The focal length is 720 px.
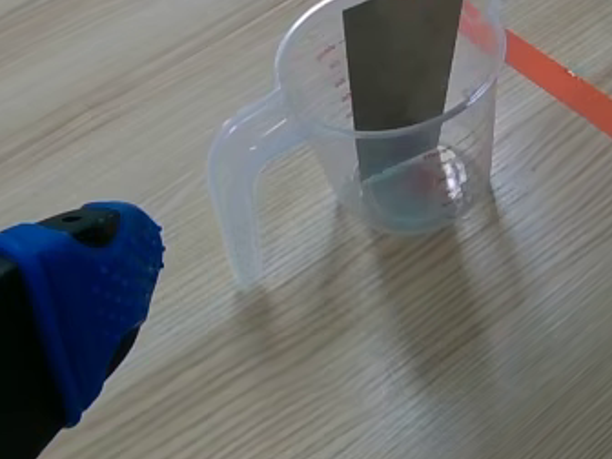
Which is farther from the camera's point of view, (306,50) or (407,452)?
(306,50)

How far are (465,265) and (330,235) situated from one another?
0.217 feet

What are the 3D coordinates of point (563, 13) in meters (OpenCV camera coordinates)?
(0.150, -0.126, 0.398)

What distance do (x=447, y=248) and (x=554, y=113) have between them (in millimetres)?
99

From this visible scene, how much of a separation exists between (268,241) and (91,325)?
0.249 m

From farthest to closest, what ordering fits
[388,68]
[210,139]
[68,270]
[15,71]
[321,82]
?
[15,71], [210,139], [321,82], [388,68], [68,270]

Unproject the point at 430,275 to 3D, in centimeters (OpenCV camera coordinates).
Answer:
(5.6, 2.1, 31.8)

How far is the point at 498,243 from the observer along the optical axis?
1.049 ft

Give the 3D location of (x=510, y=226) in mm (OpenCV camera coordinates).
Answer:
(95, -1, 323)

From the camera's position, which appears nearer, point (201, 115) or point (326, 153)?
point (326, 153)

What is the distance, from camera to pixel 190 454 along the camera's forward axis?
0.297 m

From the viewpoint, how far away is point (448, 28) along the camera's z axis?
0.879ft

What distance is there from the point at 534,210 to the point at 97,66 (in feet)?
0.938

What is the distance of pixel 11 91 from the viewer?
1.513ft

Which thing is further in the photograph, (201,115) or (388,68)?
(201,115)

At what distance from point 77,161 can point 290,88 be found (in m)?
0.168

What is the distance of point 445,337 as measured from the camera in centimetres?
29.9

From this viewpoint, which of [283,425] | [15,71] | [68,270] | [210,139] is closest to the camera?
[68,270]

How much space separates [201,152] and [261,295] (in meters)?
0.103

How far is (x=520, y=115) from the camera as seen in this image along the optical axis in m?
0.360

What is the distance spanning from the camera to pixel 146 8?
1.594 ft

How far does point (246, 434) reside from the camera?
0.969ft

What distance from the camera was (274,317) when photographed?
32.5cm
